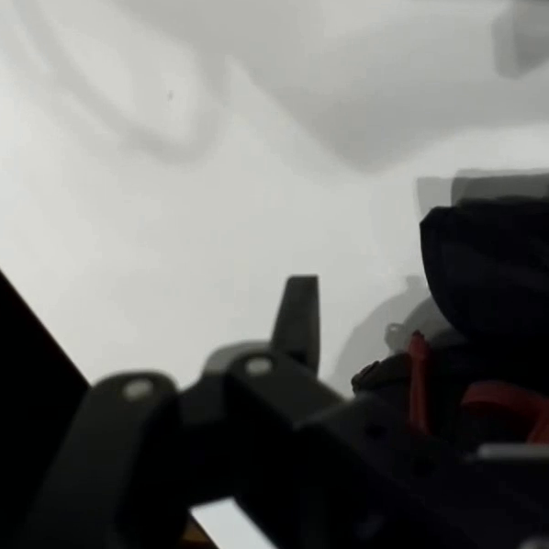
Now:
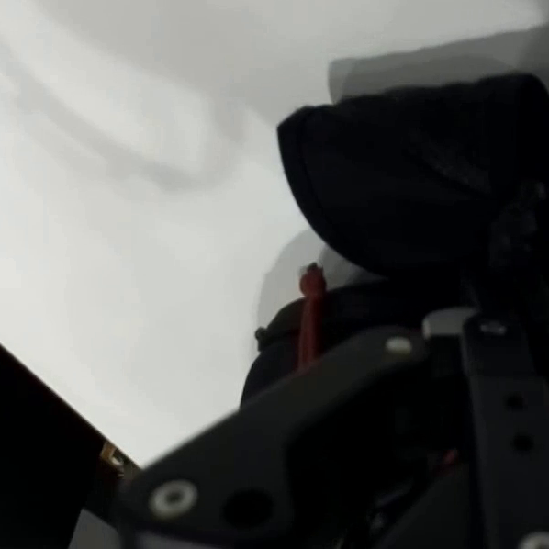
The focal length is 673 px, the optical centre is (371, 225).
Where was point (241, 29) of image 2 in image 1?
[388, 141]
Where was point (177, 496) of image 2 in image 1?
on the gripper
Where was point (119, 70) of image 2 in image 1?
[277, 160]
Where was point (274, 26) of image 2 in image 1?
[415, 141]
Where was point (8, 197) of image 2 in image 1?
[142, 248]
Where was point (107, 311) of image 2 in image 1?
[199, 350]
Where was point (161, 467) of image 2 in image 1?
on the gripper
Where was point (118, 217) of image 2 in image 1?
[237, 271]
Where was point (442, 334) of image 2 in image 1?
on the gripper
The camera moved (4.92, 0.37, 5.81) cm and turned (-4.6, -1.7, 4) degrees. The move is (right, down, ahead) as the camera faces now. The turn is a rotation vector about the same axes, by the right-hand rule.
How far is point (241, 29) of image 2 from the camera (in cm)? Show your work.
Same point in image 1: (388, 141)
Lens distortion: small
Without the rotation = (388, 141) rotated by (4.6, 1.7, -4) degrees = (400, 84)
Disparity in x = 400 - 241 = 159 px
Pixels from centre = 400 - 371 = 29 px
Depth = (focal length × move right - pixels from centre × move ahead) / disparity = (673 × 4.92 - 29 × 5.81) / 159 = (3311.16 - 168.49) / 159 = 3142.67 / 159 = 19.8 cm
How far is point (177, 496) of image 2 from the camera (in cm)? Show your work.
Same point in image 1: it moves with the camera, so can't triangulate
Depth by eye ≈ 8.6 cm
